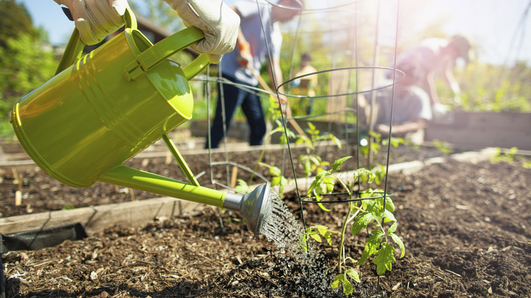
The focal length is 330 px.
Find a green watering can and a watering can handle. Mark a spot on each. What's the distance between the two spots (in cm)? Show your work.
Green watering can: pixel (120, 117), depth ≈ 52.7 cm
Watering can handle: pixel (146, 55), depth ≈ 50.1 cm
Offset in the image plane ≈ 10.5 cm
Depth offset = 52.7 − 50.1 = 2.6 cm
Total distance = √(offset in the image plane² + depth offset²) = √(10.5² + 2.6²) = 10.8 cm
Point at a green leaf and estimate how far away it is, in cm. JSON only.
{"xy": [371, 245], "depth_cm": 58.0}
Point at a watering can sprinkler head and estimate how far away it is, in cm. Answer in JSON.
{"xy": [251, 206], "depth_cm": 57.4}
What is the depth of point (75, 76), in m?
0.537
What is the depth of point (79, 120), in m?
0.526
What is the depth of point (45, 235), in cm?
84.1
